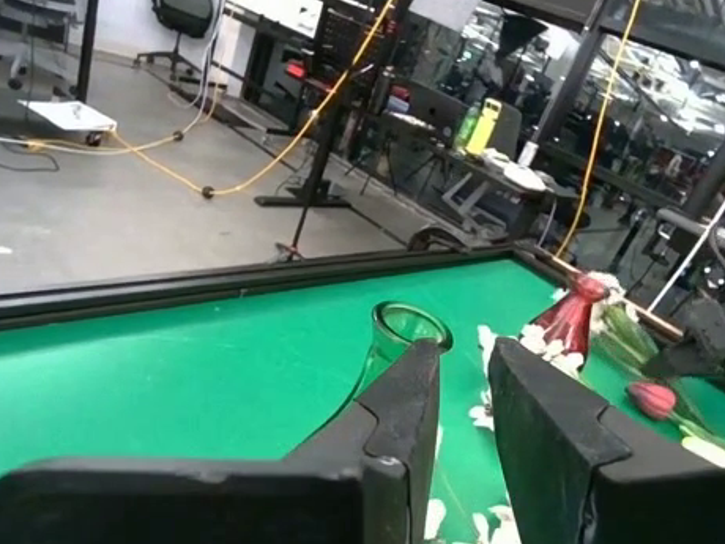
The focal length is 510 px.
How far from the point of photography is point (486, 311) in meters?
0.570

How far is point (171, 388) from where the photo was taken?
31.2cm

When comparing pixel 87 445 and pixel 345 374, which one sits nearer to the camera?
pixel 87 445

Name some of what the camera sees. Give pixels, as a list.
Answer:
- green vase [410, 330]

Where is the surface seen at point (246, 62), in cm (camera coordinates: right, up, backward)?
(-95.0, 174.0, -433.6)

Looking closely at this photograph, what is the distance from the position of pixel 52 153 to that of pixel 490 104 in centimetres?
201.6

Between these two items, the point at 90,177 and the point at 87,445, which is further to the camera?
the point at 90,177

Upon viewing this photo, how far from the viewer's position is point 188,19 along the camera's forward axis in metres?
4.296

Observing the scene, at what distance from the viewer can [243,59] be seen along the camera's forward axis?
14.229 ft

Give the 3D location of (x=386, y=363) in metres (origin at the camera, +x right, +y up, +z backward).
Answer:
(0.010, -0.037, -0.206)

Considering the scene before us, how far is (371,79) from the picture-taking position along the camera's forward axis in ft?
7.103

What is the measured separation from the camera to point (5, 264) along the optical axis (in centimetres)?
165.4

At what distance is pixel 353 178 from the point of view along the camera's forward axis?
12.757 feet

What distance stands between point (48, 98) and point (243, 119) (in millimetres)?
1351

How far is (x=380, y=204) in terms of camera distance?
3.612 metres

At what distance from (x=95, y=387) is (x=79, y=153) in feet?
8.646

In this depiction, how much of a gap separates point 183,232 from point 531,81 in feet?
7.981

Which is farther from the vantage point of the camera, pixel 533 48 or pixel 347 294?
pixel 533 48
